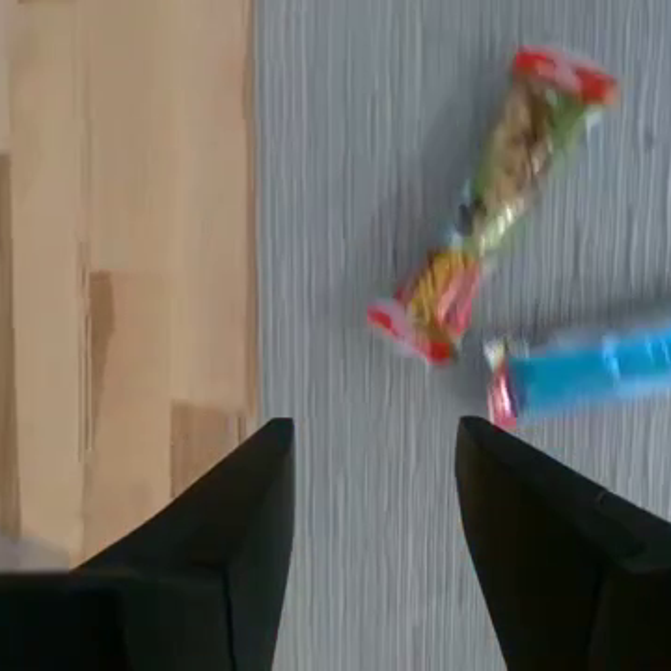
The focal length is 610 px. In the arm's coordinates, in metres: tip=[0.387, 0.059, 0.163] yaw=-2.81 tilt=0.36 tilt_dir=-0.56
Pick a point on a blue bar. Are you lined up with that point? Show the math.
Blue bar: at (662, 355)
Going straight down, the gripper lands at: (422, 353)
Offset right in the image ≈ 0.092 m
Offset up in the image ≈ 0.001 m
Image right, in the arm's axes = (cos(yaw), sin(yaw)) = (cos(-2.81), sin(-2.81)) = (-0.946, -0.326)
Image up, in the arm's axes = (-sin(yaw), cos(yaw)) = (0.326, -0.946)
Move = offset right × image right + offset up × image up = 0.092 × (-0.946, -0.326) + 0.001 × (0.326, -0.946) = (-0.087, -0.031) m
New position = tip + move = (0.387, 0.059) + (-0.087, -0.031) = (0.300, 0.028) m
Distance to move = √((-0.087)² + (-0.031)²) = 0.092 m
Lined up (within 0.02 m)? 0.092 ≥ 0.02, so no
